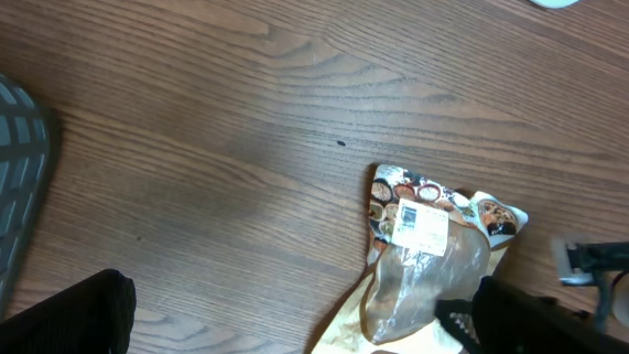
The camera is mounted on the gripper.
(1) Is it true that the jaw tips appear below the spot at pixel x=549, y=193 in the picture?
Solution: yes
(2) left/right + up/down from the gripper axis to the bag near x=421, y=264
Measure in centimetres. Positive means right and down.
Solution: (11.7, 16.7)
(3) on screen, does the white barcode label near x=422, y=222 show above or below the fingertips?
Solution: above
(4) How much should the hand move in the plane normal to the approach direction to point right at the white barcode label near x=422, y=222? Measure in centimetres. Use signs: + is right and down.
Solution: (11.7, 13.0)
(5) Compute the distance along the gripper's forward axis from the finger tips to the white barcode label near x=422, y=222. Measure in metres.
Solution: 0.216
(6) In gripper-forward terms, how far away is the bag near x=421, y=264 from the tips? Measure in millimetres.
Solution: 199
